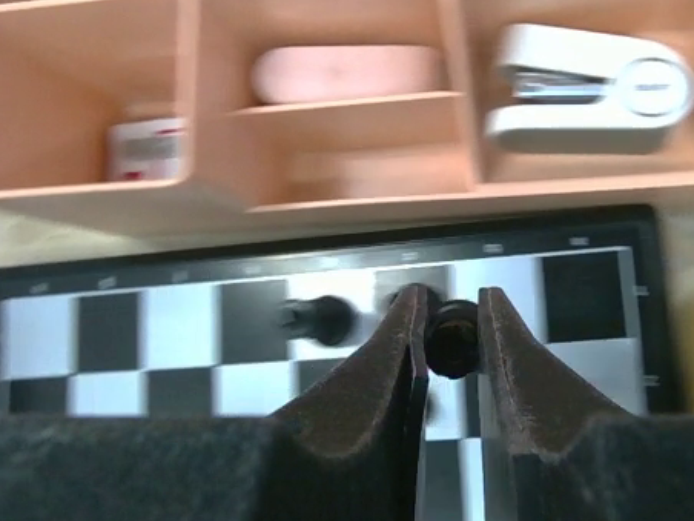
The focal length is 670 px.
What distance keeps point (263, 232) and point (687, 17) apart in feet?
0.584

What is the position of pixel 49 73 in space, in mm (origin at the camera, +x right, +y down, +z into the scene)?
(-110, -71, 268)

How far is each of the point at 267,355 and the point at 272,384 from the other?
0.44 inches

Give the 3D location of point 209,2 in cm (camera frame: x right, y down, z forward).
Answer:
(-4.2, -8.1, 21.5)

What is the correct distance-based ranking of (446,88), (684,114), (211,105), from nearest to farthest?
(684,114) < (211,105) < (446,88)

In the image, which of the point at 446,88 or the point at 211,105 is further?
the point at 446,88

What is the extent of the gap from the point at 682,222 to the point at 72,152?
239 mm

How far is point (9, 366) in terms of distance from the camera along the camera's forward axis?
11.84 inches

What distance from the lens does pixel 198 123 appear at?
21.0 cm

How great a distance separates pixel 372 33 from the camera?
231 millimetres

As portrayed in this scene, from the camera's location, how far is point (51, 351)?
0.295 m

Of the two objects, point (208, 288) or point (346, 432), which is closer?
point (346, 432)

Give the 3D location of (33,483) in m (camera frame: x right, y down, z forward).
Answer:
(-0.015, 0.011, 0.035)

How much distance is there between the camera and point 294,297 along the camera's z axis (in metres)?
0.264

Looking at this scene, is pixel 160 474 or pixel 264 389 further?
pixel 264 389

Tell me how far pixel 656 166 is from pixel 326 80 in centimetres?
11.8

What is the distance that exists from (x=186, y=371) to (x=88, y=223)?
0.219 ft

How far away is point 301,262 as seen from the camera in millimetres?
265

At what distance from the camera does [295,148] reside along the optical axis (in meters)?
0.264

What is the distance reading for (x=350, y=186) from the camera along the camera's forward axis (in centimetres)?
26.7

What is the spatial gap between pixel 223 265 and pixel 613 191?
15.3 cm

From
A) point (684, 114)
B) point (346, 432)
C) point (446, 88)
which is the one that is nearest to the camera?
point (346, 432)

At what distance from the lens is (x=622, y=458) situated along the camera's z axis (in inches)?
1.26
